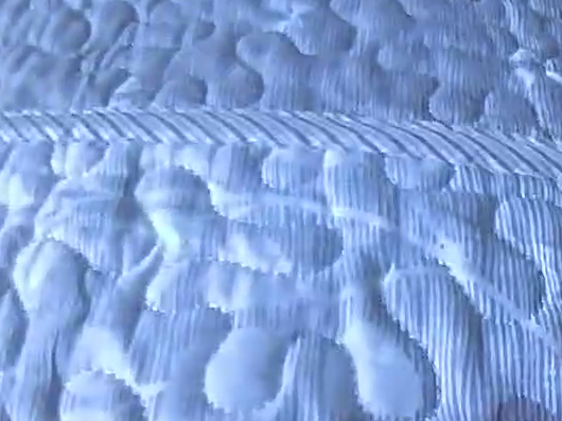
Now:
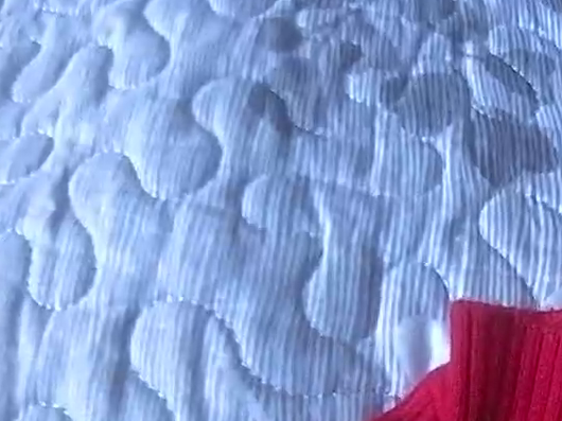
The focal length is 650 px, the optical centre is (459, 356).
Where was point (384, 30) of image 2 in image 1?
out of view
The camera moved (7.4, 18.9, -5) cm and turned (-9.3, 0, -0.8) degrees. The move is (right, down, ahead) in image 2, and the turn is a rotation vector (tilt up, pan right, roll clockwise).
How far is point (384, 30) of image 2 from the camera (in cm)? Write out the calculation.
Match in image 1: out of view, so can't triangulate
Depth: about 16.6 cm
